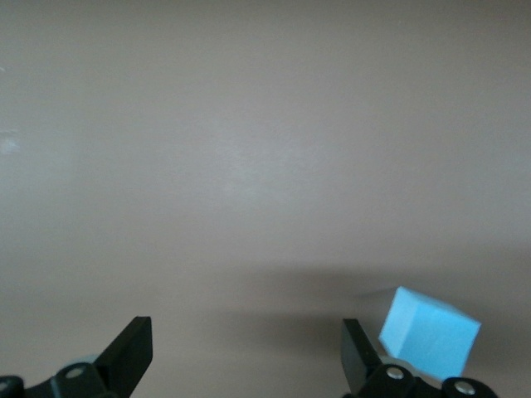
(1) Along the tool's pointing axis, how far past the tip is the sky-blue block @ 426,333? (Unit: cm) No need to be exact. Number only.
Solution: 10
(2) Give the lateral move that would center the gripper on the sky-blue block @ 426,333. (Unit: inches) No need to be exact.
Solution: right: 6
